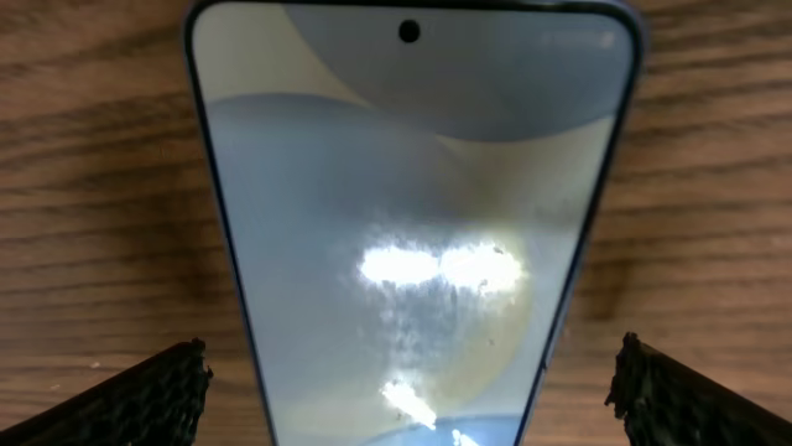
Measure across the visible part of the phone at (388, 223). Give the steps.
Real size ≈ 7.4 cm
Edges: (223, 223), (589, 223)
Apparent size = 589 - 223 = 366 px
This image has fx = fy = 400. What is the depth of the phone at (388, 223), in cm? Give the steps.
Distance from the camera = focal length × real size / apparent size = 400 × 7.4 / 366 = 8.1 cm
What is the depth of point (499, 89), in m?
0.07
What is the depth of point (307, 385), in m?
0.11
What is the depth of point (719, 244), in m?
0.09
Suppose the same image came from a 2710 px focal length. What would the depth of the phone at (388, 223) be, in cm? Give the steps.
Distance from the camera = focal length × real size / apparent size = 2710 × 7.4 / 366 = 54.8 cm
